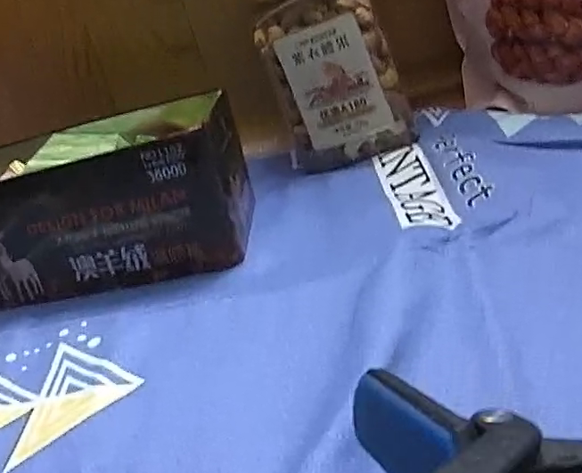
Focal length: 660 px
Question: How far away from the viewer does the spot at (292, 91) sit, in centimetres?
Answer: 48.8 cm.

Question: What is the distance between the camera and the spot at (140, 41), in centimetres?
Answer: I'd say 49.8 cm.

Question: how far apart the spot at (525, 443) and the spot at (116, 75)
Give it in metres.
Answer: Around 0.486 m, point to point.

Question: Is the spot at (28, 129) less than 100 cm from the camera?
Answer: yep

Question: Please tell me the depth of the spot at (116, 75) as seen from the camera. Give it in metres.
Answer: 0.510 m.

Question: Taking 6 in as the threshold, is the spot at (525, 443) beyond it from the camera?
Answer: nope

